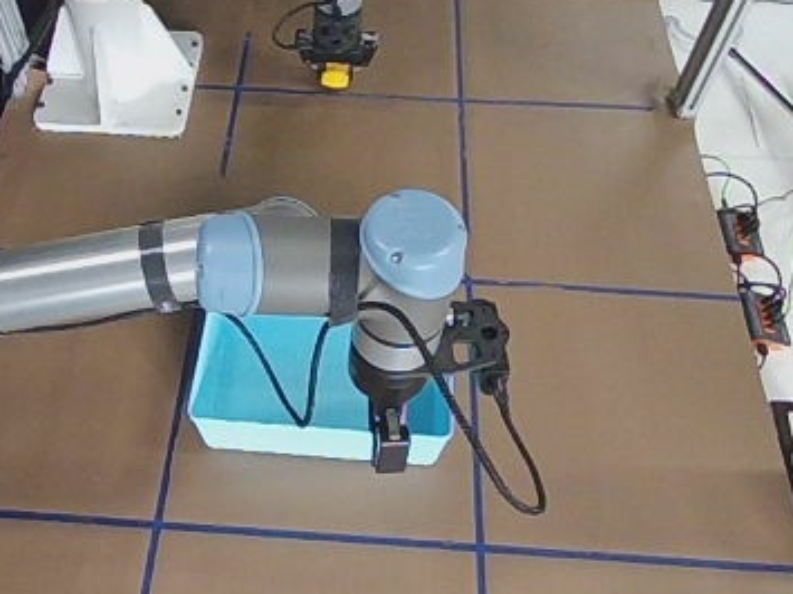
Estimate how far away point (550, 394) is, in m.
1.13
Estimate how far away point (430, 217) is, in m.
0.58
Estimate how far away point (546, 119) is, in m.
1.44
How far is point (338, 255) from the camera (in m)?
0.58
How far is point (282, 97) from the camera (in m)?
1.47
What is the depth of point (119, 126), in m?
1.41
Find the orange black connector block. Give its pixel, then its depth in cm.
(765, 307), 128.5 cm
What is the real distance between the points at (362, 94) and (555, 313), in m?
0.54
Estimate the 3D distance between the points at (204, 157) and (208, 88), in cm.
16.7
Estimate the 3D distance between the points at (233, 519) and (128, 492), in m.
0.14
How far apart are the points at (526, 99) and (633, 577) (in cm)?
83.9
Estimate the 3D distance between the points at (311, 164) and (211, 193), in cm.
17.6
